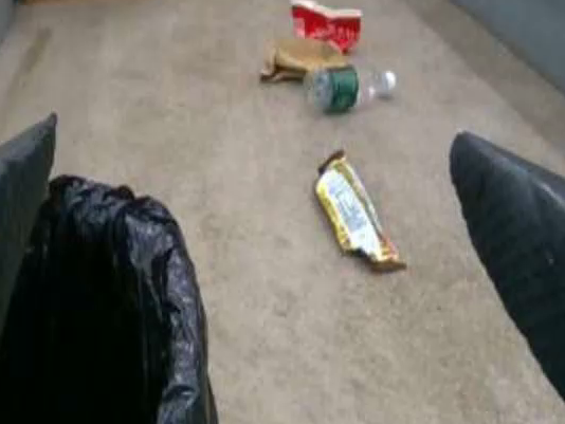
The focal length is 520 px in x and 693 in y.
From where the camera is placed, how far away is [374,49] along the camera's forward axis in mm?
1191

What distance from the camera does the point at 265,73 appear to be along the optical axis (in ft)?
3.432

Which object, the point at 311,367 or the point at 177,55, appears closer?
the point at 311,367

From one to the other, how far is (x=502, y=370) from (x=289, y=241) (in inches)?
10.85

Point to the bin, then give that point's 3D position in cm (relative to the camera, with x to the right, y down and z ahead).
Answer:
(129,339), at (-9.4, 5.9, 31.2)

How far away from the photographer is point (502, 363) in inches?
23.80

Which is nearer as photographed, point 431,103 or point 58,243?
point 58,243

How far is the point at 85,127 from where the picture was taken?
919 mm

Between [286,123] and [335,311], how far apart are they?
37.5cm

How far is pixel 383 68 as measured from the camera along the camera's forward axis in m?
1.119

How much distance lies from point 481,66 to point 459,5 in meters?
0.294

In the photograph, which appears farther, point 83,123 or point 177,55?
point 177,55

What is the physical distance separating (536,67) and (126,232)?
103.5 centimetres

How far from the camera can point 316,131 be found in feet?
3.059

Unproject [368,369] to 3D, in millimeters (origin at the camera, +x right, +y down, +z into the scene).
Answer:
(90, 126, 590)

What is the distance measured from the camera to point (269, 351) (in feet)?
1.970

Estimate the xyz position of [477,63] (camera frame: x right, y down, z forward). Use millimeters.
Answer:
(408, -239, 1135)

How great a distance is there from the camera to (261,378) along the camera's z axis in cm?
57.6
